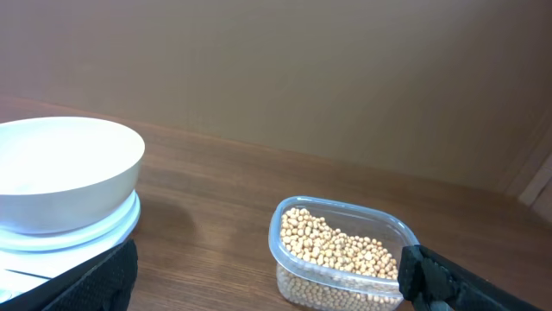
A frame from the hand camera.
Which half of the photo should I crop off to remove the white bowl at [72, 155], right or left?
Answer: Left
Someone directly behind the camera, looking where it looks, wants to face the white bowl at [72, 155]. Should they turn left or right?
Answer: Left
